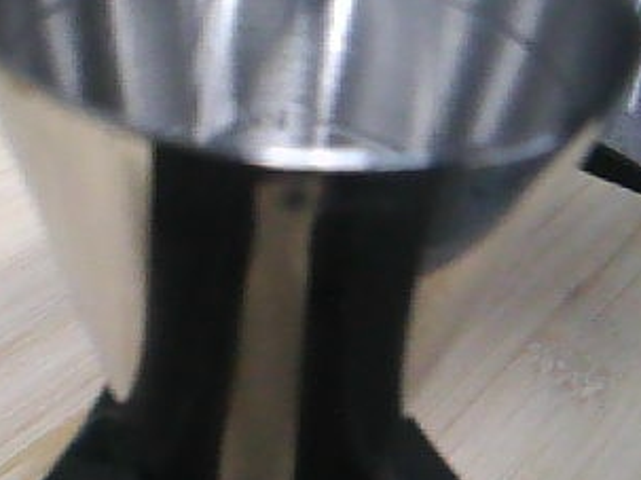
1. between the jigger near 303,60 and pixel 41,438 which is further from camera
pixel 41,438
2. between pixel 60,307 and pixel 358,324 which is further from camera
pixel 60,307
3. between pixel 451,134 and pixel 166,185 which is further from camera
pixel 451,134
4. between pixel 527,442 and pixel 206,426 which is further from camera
pixel 527,442
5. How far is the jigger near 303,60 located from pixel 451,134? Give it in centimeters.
around 1.9 cm
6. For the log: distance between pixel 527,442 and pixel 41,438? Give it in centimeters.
around 10.2 cm
